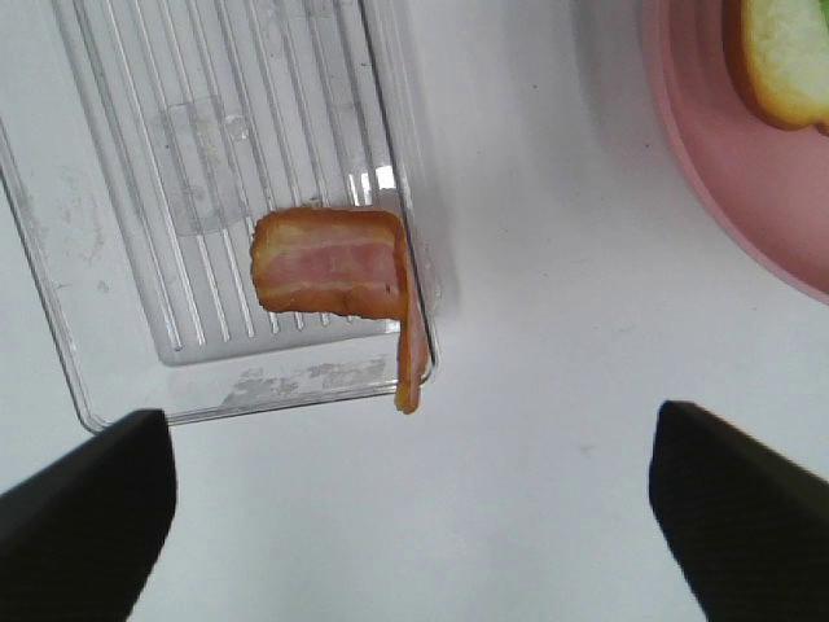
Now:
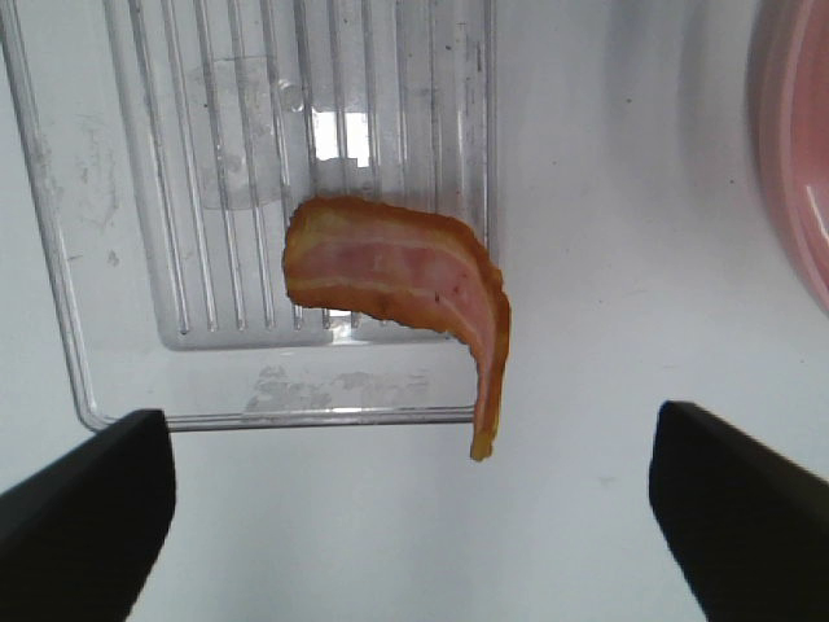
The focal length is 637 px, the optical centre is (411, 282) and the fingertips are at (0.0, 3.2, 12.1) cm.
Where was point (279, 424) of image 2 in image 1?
[250, 410]
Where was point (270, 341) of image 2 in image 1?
[252, 348]
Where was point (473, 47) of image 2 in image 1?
[385, 61]
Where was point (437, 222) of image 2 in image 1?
[372, 217]
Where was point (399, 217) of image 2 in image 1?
[343, 219]
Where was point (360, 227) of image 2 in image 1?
[313, 234]
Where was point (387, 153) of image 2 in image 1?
[327, 165]
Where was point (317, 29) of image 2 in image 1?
[249, 66]
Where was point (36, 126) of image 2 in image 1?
[17, 176]
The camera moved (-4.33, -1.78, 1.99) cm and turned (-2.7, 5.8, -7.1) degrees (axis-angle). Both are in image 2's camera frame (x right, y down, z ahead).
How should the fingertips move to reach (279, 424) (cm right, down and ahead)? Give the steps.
Same point in image 1: (250, 410)
Lens distortion: small
Corrected for the turn = (250, 410) rotated by (2.7, -5.8, 7.1) degrees = (168, 357)
Parallax in x = 168 − 279 = -111 px
Pixels from centre = 168 − 411 = -243 px
Depth = (focal length × move right − pixels from centre × move ahead) / parallax = (637 × (-4.33) − (-243) × 1.99) / (-111) = (-2758.21 − (-483.57)) / (-111) = -2274.64 / (-111) = 20.5 cm
Right of the camera = (x − centre x) × depth / focal length = (279 − 411) × 20.5 / 637 = -4.2 cm
Down from the camera = (y − centre y) × depth / focal length = (424 − 282) × 20.5 / 637 = 4.6 cm
From the fingertips = (right, down, depth) − fingertips = (-4.2, 4.6, 20.5) − (0.0, 3.2, 12.1) = (-4.2, 1.4, 8.4) cm
Between the fingers? no
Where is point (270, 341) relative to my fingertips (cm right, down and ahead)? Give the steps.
Same point in image 1: (252, 348)
Lens distortion: small
Corrected for the turn = (252, 348) rotated by (2.7, -5.8, 7.1) degrees = (177, 295)
Parallax in x = 177 − 270 = -93 px
Pixels from centre = 177 − 411 = -234 px
Depth = (focal length × move right − pixels from centre × move ahead) / parallax = (637 × (-4.33) − (-234) × 1.99) / (-93) = (-2758.21 − (-465.66)) / (-93) = -2292.55 / (-93) = 24.7 cm
Right of the camera = (x − centre x) × depth / focal length = (270 − 411) × 24.7 / 637 = -5.5 cm
Down from the camera = (y − centre y) × depth / focal length = (341 − 282) × 24.7 / 637 = 2.3 cm
From the fingertips = (right, down, depth) − fingertips = (-5.5, 2.3, 24.7) − (0.0, 3.2, 12.1) = (-5.5, -0.9, 12.6) cm
Between the fingers? no
